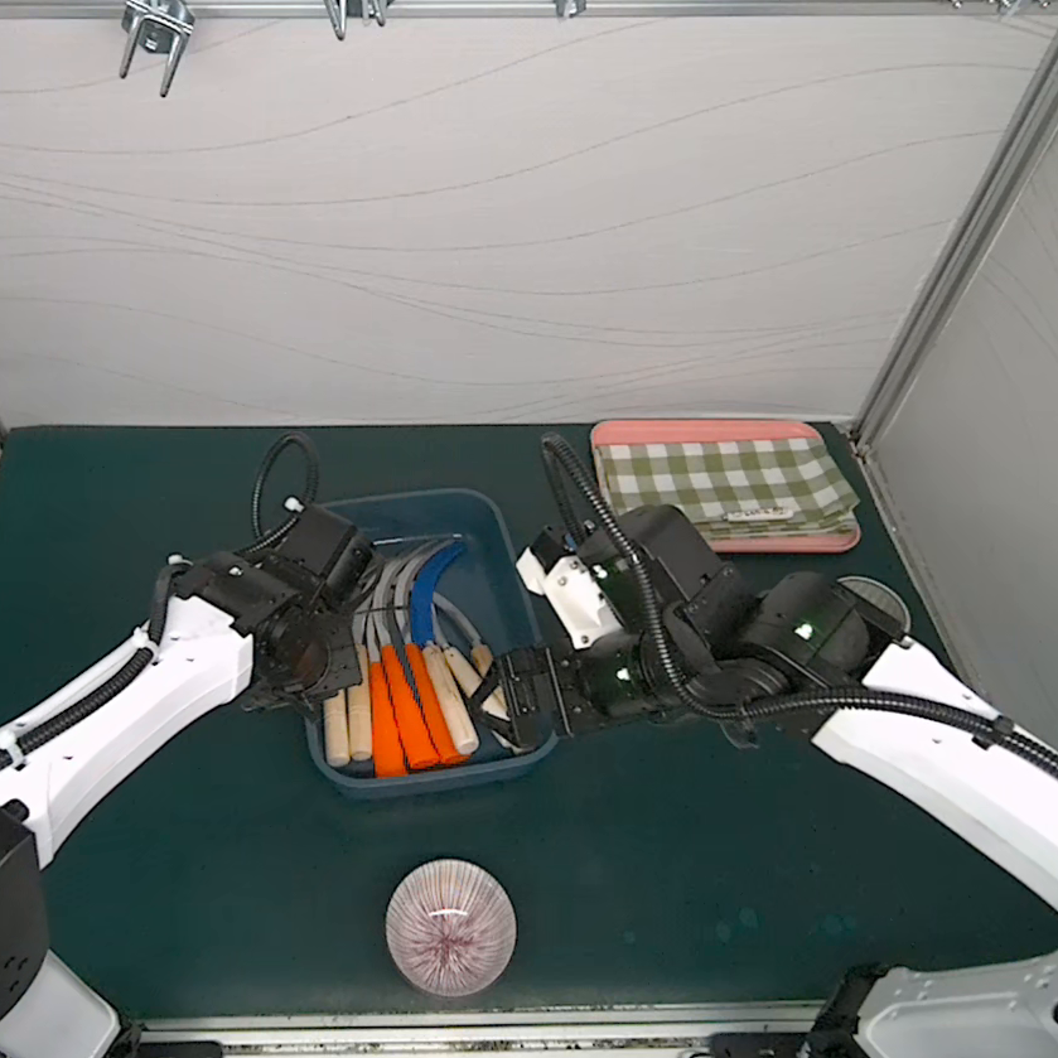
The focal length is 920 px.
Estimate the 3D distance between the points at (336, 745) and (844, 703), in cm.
55.6
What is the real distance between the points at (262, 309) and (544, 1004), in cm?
80.2
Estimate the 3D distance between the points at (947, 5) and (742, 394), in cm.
51.6
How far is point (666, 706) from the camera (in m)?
0.585
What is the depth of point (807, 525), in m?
1.130
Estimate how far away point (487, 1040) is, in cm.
78.5
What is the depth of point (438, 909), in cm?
83.2
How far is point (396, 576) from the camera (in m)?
1.073
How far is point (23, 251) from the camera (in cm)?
104.5
